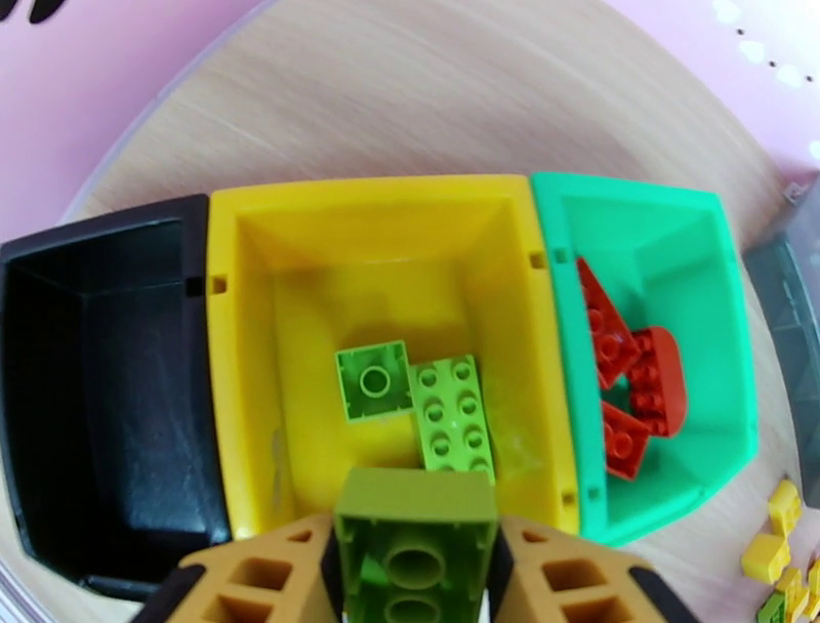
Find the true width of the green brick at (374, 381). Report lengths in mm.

That'd be about 30 mm.

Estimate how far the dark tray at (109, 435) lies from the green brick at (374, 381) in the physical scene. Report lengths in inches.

That's roughly 6.1 in.

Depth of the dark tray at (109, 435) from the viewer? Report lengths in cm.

It's about 18.3 cm away.

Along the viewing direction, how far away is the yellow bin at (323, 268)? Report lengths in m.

0.215 m, roughly.

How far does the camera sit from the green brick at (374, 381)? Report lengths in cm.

Approximately 19.2 cm.

